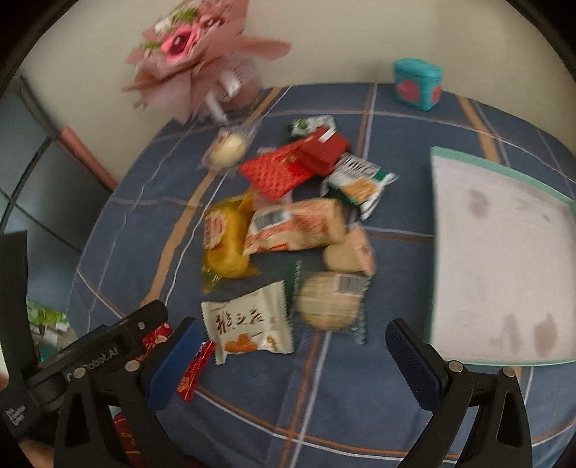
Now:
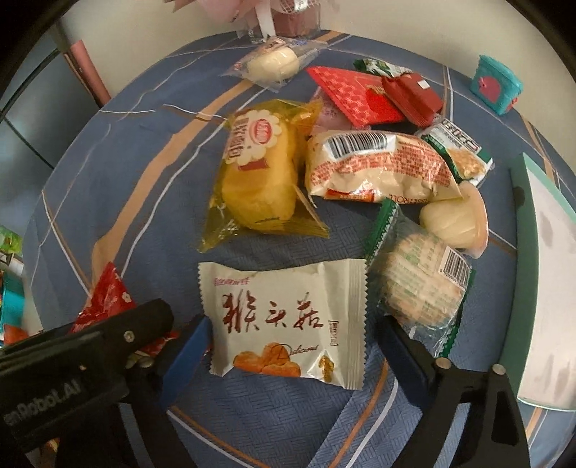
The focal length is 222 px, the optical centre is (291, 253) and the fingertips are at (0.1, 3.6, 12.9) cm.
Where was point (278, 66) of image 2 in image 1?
[229, 156]
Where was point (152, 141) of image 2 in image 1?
[162, 230]
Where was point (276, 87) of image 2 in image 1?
[233, 171]
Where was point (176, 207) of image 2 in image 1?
[186, 271]
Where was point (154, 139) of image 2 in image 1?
[162, 228]
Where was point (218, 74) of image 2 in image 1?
[193, 167]
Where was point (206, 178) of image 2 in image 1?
[200, 253]
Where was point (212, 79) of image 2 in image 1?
[191, 171]
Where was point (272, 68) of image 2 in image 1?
[226, 160]
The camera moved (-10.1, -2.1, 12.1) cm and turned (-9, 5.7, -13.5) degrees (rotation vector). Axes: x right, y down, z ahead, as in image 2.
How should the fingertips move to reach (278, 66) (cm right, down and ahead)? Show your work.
In image 1: (229, 156)
Lens distortion: too large to triangulate
Estimated depth ≈ 14.6 cm
Right of the camera ≈ -1.2 cm
Down from the camera ≈ -16.9 cm
From the fingertips = (right, down, depth) − fingertips = (-1.2, -16.9, 14.6) − (0.1, 3.6, 12.9) = (-1.3, -20.5, 1.7) cm
Between the fingers? no
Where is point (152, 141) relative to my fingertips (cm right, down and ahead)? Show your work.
In image 1: (162, 230)
Lens distortion: too large to triangulate
Estimated depth ≈ 13.9 cm
Right of the camera ≈ -11.5 cm
Down from the camera ≈ -9.3 cm
From the fingertips = (right, down, depth) − fingertips = (-11.5, -9.3, 13.9) − (0.1, 3.6, 12.9) = (-11.6, -12.9, 1.0) cm
Between the fingers? no
